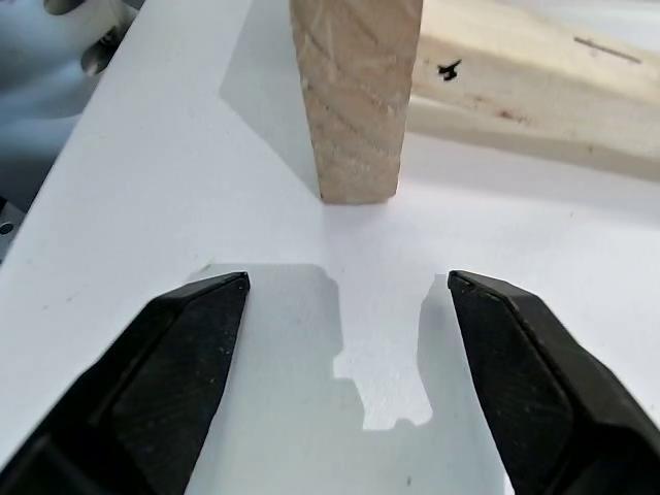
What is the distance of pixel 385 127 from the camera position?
0.092 m

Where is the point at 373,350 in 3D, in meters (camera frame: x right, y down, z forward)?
(0.010, 0.028, 0.100)

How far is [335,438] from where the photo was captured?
89mm

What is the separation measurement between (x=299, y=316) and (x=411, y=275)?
4.1 cm

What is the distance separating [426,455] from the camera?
88 mm

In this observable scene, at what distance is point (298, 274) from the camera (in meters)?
0.109

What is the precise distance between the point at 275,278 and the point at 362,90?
0.210 feet

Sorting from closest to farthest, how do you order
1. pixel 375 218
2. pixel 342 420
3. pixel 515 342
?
pixel 515 342 < pixel 342 420 < pixel 375 218

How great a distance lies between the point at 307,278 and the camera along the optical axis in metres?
0.109

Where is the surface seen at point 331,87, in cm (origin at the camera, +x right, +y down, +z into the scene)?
(-0.3, -4.6, 8.2)

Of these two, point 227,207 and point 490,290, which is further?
point 227,207

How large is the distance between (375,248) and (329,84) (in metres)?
0.054

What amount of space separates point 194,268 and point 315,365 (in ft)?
0.175

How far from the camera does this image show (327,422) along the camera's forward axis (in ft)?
0.297

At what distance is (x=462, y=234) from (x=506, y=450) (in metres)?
0.075

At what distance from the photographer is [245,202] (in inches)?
4.73

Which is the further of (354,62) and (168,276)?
(168,276)

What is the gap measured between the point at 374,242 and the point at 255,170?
57mm

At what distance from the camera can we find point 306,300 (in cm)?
10.6

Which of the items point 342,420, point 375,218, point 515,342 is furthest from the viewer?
point 375,218

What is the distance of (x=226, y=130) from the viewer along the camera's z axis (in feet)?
0.438

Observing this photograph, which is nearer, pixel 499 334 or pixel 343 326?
pixel 499 334

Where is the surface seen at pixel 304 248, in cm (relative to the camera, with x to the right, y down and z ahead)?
(-1.4, -0.5, 11.4)
